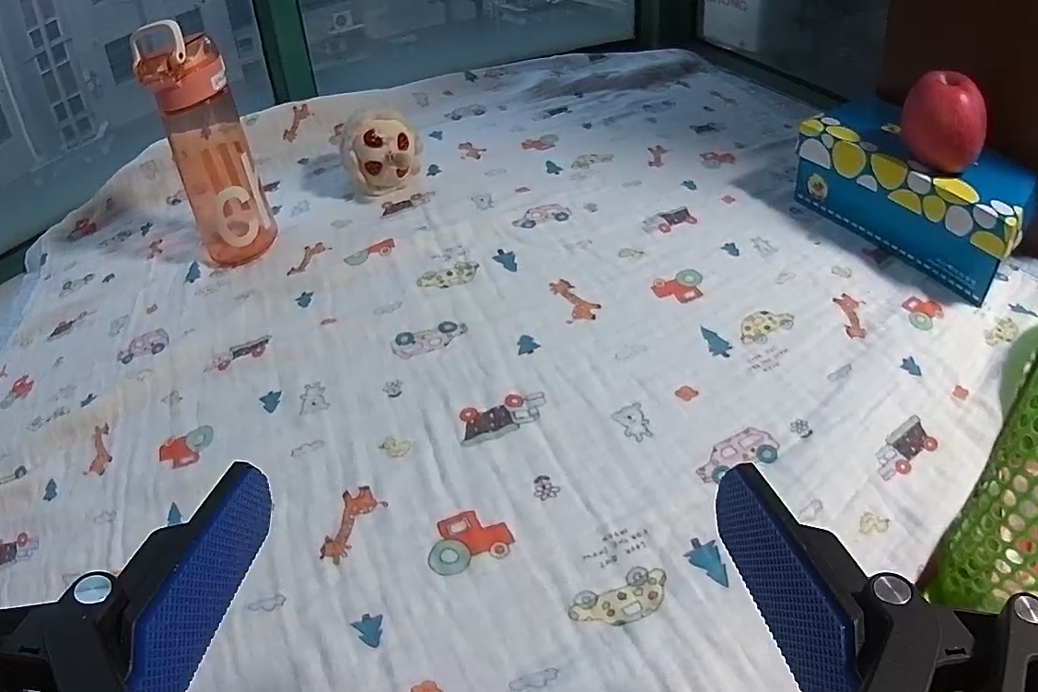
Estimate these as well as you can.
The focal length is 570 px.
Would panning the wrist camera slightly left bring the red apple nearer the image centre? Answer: No
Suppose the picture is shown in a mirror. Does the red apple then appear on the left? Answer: Yes
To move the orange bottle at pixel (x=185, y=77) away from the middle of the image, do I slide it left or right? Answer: Left
